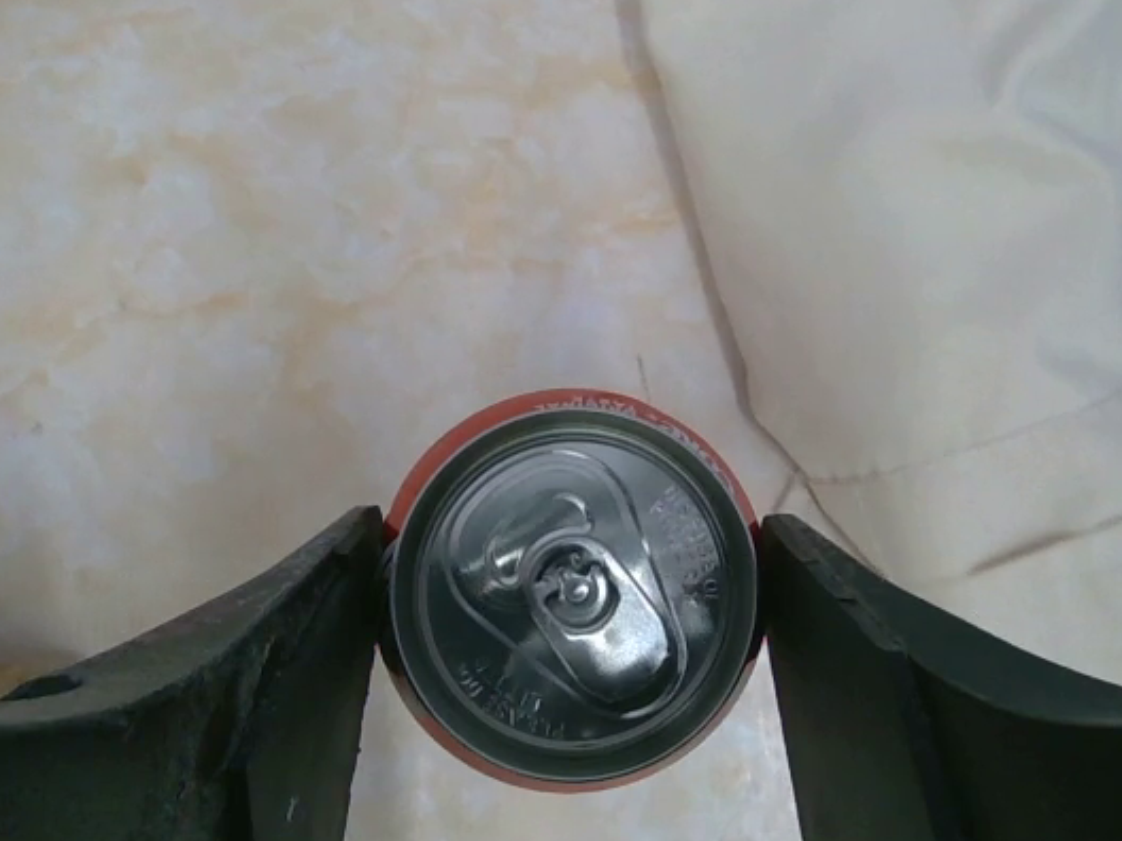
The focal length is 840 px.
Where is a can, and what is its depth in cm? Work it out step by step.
Position in the image: (572, 633)
Endpoints: (563, 788), (584, 392)
Apparent size = √((584 - 563)² + (788 - 392)²) = 397 px
Physical size ≈ 6.0 cm
Distance = focal length × physical size / apparent size = 840 × 6.0 / 397 = 12.7 cm
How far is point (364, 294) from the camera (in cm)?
27.2
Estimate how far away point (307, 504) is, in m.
0.259
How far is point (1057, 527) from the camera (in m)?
0.227
